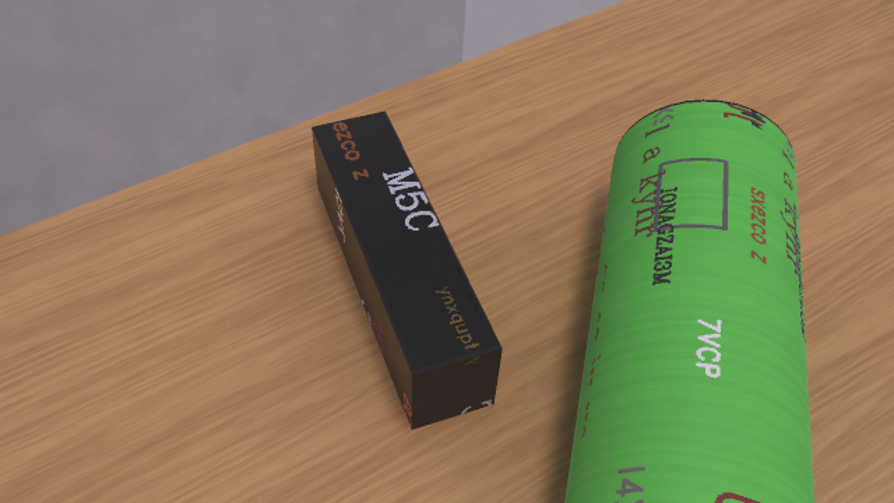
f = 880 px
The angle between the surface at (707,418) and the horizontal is 6°.
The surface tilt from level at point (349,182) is 0°.
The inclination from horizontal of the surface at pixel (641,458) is 32°.
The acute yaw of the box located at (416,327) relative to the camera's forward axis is 23°.
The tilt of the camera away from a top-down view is 40°.
